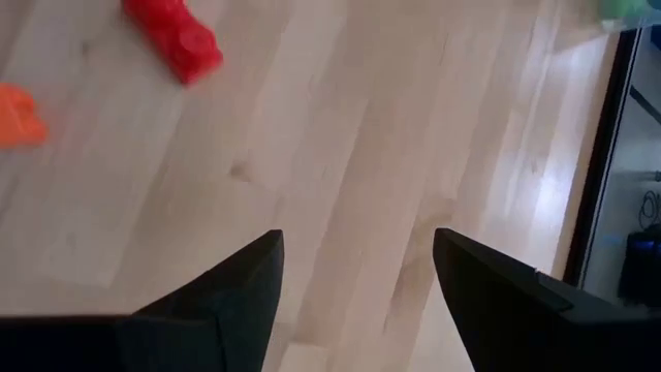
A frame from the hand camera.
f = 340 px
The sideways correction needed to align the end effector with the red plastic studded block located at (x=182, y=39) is 10.2 cm to the left.
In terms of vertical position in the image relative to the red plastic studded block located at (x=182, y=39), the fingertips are further down.
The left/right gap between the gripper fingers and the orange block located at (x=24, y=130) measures 17.6 cm to the left.
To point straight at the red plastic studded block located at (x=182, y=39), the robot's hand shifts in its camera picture up.
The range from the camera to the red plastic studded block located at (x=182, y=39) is 21.2 cm.
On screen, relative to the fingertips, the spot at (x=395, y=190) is higher.
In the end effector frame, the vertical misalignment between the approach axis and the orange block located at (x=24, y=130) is 2.0 cm up.
